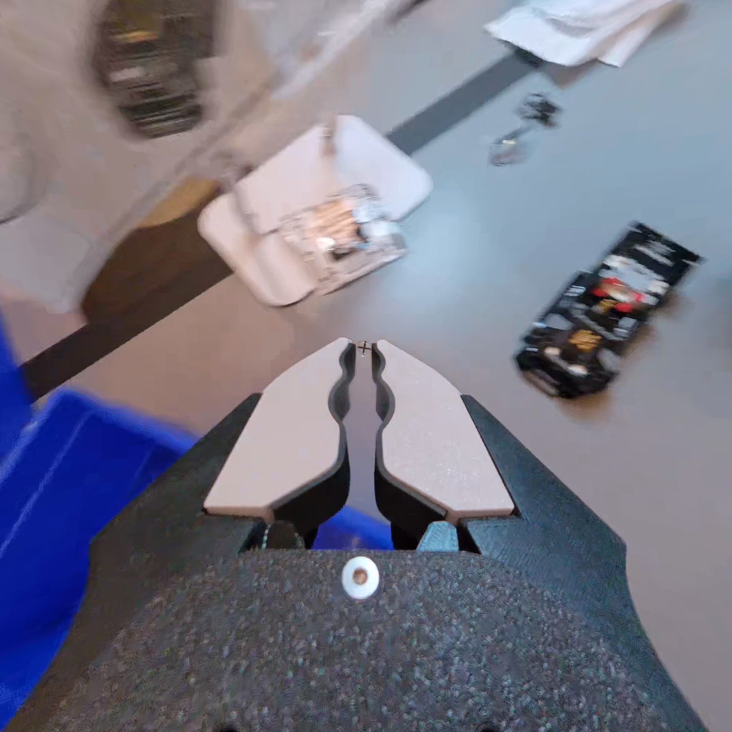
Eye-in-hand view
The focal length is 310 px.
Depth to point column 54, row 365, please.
around 32.8 centimetres

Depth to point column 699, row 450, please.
around 25.7 centimetres

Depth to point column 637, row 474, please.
around 25.7 centimetres

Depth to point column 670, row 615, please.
around 23.1 centimetres

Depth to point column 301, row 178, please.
around 35.6 centimetres

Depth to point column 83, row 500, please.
around 24.9 centimetres

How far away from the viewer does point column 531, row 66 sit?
around 37.8 centimetres

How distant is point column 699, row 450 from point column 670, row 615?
around 13.0 centimetres

